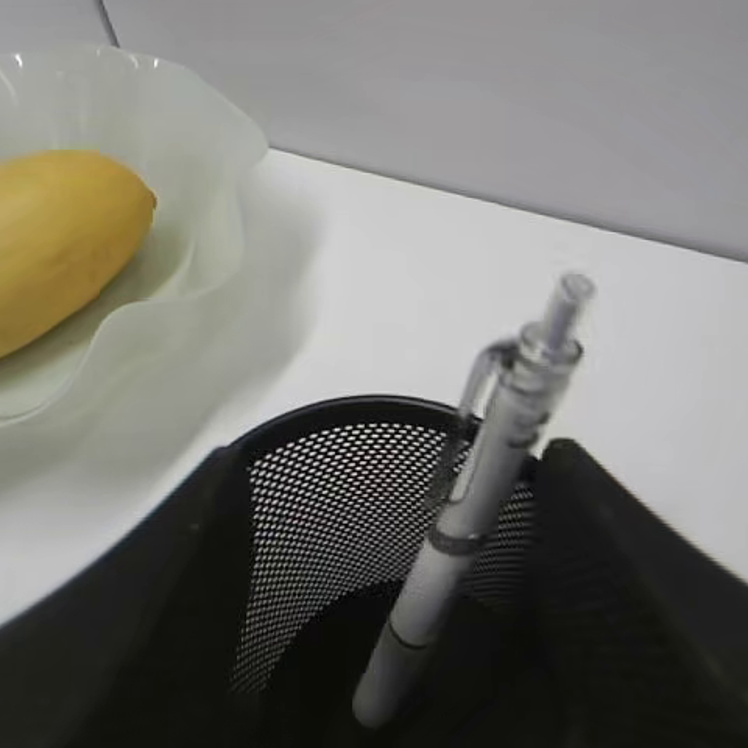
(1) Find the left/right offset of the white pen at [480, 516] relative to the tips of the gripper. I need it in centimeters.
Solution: 1.5 cm to the right
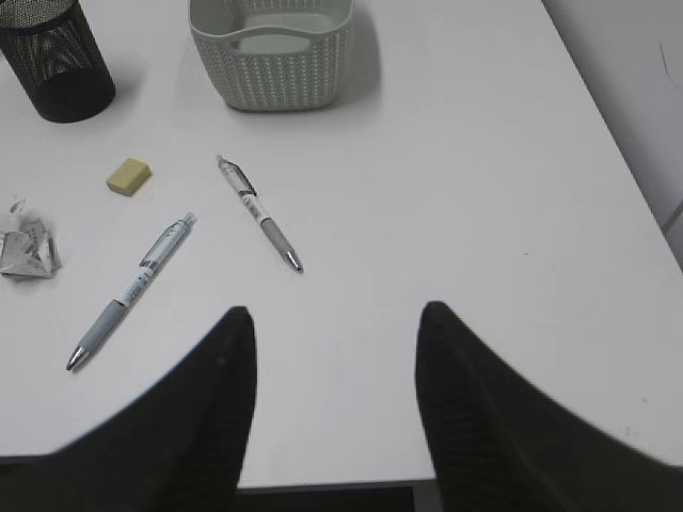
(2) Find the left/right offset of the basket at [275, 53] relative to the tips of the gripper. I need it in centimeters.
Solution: 4.7 cm to the left
